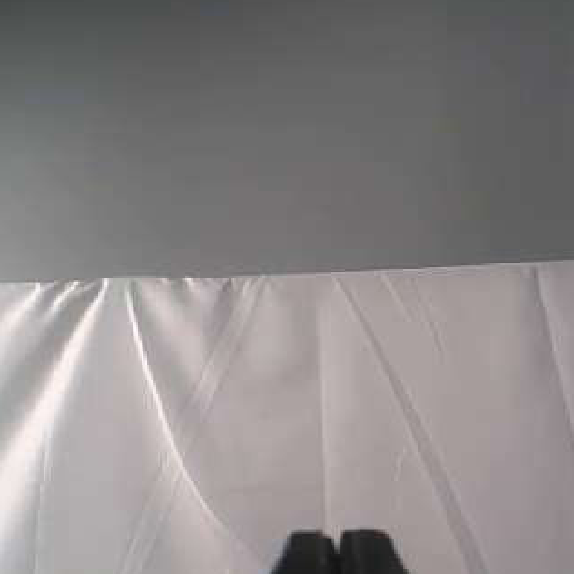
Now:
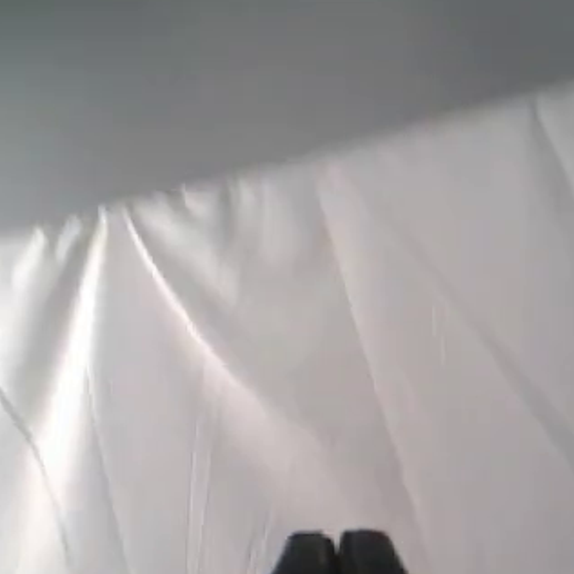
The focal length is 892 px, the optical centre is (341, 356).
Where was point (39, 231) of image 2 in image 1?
[36, 283]
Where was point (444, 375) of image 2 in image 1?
[396, 522]
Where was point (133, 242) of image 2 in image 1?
[126, 313]
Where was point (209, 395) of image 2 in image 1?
[162, 488]
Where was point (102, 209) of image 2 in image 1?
[105, 284]
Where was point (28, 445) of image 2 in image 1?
out of view
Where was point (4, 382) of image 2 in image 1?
out of view
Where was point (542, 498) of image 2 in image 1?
out of view
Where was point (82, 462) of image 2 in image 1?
[16, 526]
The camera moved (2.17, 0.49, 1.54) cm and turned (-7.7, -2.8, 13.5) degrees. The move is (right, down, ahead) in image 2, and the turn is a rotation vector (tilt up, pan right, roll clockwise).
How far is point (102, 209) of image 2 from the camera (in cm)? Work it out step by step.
Same point in image 1: (105, 284)
Lens distortion: small
Without the rotation = (105, 284) rotated by (7.7, 2.8, -13.5) degrees = (123, 217)
Shift in x = 123 - 102 = 21 px
Pixels from centre = 123 - 341 = -218 px
Depth = (focal length · move right - pixels from centre · move ahead) / shift = (892 · 2.17 - (-218) · 1.54) / 21 = (1935.64 - (-335.72)) / 21 = 2271.36 / 21 = 108.2 cm
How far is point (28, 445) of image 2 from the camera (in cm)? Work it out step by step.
Same point in image 1: out of view, so can't triangulate
Depth by eye ≈ 101.3 cm
